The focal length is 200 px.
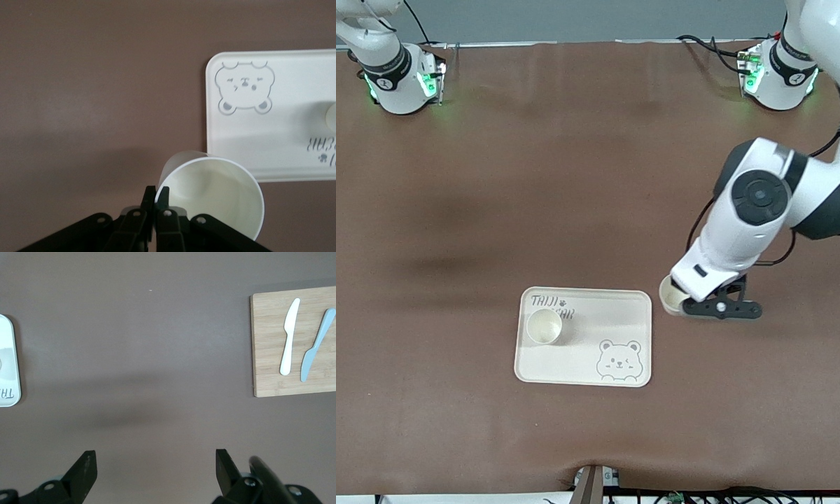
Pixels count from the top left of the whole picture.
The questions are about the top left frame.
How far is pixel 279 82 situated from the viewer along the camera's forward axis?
0.348 metres

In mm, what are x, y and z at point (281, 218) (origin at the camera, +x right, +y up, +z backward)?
(203, -164, -365)

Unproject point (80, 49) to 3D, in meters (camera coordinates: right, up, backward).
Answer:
(-0.153, 0.135, -0.347)

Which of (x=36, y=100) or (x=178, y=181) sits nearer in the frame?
(x=178, y=181)

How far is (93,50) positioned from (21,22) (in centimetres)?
13.0

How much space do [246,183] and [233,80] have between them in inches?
8.96

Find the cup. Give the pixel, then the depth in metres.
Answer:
[215, 194], 0.211 metres

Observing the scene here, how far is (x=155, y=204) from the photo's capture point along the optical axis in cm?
13.3

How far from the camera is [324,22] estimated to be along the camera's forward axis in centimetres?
34.4

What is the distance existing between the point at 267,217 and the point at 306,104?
21.2 cm

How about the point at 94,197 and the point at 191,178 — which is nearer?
the point at 191,178

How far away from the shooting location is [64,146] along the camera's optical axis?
0.357m

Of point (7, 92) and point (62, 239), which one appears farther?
point (7, 92)

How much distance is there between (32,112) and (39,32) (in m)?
0.138

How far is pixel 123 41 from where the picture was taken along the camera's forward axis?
1.134ft

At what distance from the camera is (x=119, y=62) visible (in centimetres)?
34.8

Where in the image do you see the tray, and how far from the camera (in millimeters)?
[294, 105], 351 millimeters

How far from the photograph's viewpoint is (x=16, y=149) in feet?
1.174

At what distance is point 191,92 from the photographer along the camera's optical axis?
0.351m
